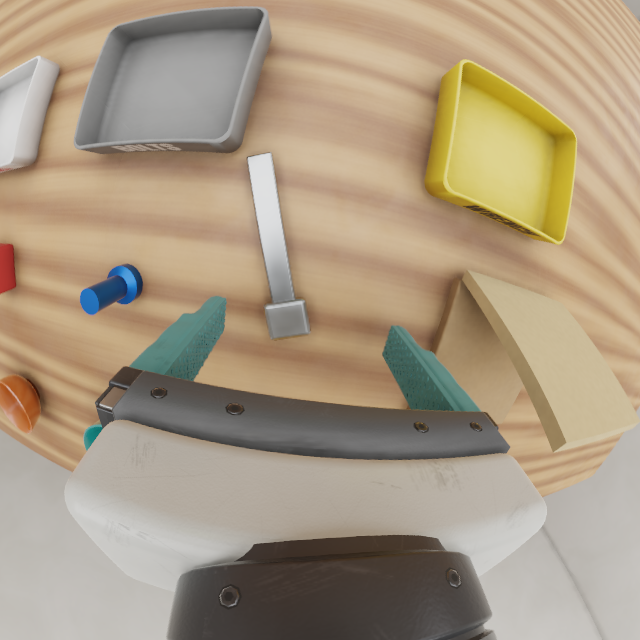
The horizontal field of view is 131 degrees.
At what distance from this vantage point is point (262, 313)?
0.687 ft

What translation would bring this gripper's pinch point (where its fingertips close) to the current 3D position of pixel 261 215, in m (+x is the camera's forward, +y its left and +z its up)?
(-0.009, 0.031, 0.075)

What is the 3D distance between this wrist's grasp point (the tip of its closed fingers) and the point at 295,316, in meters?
0.020

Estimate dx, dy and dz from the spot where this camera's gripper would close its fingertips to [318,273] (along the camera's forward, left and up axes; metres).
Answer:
(0.016, -0.007, 0.039)

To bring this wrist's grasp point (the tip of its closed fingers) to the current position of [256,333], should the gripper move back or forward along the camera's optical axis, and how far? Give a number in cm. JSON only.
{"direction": "forward", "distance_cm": 2.9}

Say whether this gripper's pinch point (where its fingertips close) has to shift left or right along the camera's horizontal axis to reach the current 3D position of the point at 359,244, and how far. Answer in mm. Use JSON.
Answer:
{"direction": "right", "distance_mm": 36}

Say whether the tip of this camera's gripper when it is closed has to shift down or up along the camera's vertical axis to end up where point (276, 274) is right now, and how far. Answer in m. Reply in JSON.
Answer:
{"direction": "up", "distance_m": 0.037}

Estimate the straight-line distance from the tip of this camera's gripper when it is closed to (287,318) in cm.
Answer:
2.3

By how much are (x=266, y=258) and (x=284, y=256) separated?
0.012 m

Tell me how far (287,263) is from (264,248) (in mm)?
19

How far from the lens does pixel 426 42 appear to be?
13.4cm

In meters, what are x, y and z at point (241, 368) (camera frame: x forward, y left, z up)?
(0.225, 0.065, -0.040)

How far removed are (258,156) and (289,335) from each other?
0.129 meters

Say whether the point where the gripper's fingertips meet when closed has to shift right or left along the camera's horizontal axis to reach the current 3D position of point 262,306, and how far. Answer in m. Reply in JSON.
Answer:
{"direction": "left", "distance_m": 0.035}

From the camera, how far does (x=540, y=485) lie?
37.0cm

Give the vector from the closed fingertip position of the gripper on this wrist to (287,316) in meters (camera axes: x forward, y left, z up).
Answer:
(0.015, 0.015, 0.008)

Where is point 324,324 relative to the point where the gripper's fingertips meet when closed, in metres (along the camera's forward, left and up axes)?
(0.030, -0.012, 0.002)

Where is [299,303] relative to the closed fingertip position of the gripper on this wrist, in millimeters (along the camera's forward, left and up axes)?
(13, 6, 17)

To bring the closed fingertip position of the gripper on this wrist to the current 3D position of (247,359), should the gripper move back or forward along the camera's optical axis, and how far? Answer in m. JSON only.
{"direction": "forward", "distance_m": 0.037}

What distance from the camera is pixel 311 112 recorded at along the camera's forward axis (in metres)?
0.158
